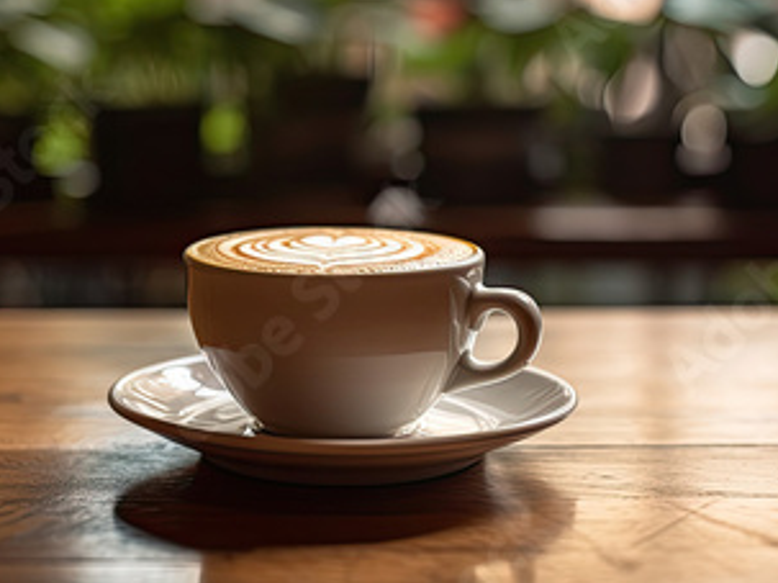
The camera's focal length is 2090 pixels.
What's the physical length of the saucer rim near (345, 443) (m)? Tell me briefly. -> close to 0.14 m
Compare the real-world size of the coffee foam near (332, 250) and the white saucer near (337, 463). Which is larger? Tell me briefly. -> I think the white saucer.
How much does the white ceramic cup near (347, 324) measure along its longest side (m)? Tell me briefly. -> Around 0.11 m, longest side.
